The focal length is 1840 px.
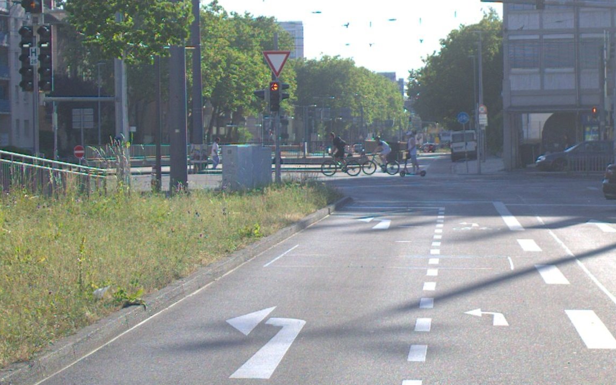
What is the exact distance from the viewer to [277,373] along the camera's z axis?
1195 centimetres

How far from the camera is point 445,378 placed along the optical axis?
11.8 metres

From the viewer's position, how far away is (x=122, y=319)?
14325 millimetres

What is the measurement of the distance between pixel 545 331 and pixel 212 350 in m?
3.07

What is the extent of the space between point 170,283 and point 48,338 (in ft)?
16.8

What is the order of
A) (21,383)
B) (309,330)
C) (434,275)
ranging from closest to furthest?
(21,383) → (309,330) → (434,275)

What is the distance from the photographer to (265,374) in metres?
11.9

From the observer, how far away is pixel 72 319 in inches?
522

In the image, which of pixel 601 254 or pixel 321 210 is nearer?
pixel 601 254

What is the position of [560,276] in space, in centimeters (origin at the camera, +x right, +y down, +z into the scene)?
(281, 93, 2048)

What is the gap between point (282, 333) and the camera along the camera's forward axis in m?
14.5

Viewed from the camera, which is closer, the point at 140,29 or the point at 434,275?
the point at 434,275

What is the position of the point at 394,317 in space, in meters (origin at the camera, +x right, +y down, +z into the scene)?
(0.73, 1.06, 15.73)

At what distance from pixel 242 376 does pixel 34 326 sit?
168cm

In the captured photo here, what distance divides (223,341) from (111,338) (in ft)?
3.21

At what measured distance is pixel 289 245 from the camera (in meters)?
26.0

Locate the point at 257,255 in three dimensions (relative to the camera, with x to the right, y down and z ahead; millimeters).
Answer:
(-606, 760, 22318)

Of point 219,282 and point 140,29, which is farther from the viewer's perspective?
point 140,29

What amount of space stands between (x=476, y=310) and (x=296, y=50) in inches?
1379

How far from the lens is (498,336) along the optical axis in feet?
47.1

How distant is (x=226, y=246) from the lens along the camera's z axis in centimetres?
2292

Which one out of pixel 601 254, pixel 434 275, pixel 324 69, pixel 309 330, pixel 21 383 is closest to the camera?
pixel 21 383

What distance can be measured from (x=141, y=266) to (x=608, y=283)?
4952 millimetres
